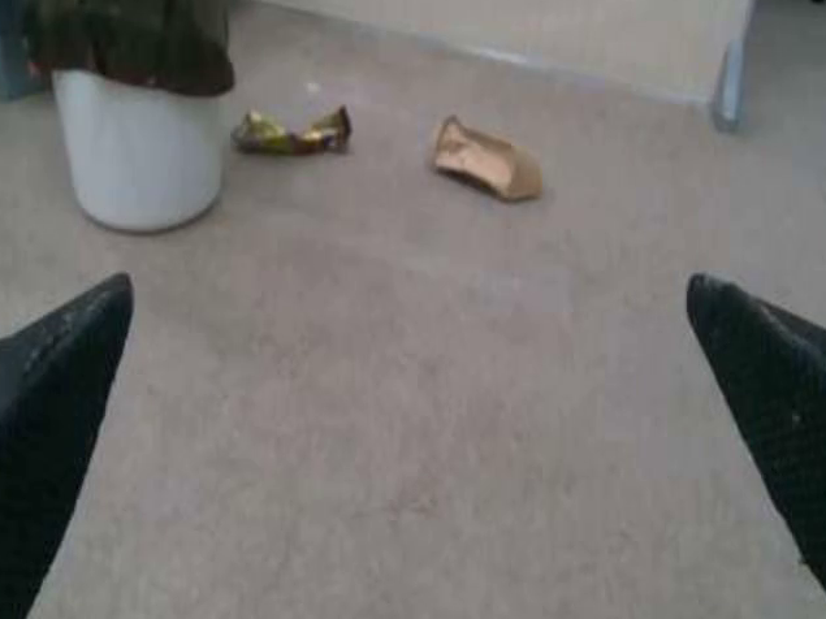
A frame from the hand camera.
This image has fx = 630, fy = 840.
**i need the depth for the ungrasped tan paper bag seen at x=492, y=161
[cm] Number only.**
104.3

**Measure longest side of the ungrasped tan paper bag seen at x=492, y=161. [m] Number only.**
0.189

